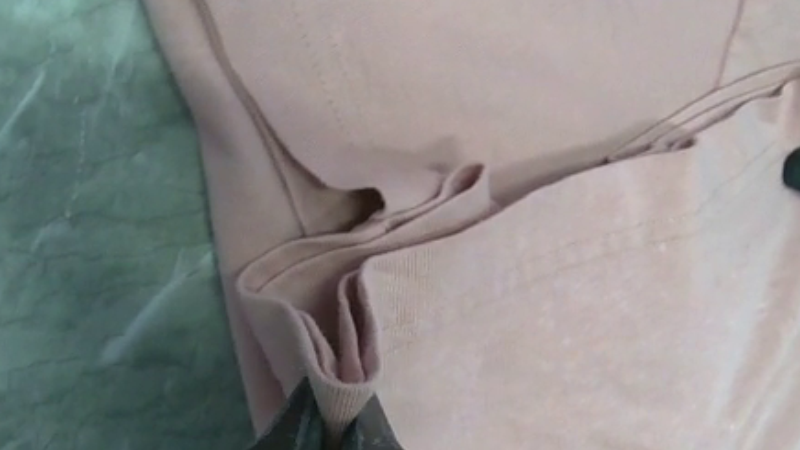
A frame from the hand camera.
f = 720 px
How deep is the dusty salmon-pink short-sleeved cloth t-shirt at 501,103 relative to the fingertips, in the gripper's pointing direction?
0.080 metres

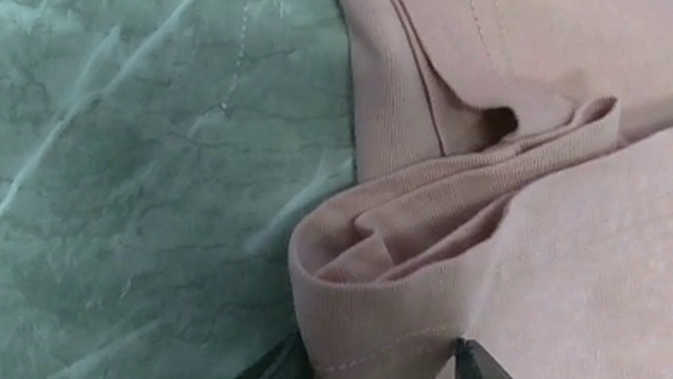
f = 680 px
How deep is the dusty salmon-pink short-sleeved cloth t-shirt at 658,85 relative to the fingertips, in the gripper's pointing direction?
0.080 metres

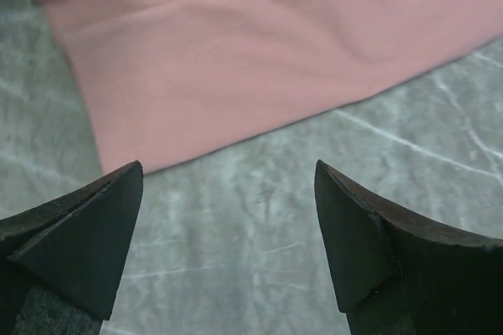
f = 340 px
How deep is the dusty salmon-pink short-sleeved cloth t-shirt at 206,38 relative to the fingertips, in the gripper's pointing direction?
0.136 metres

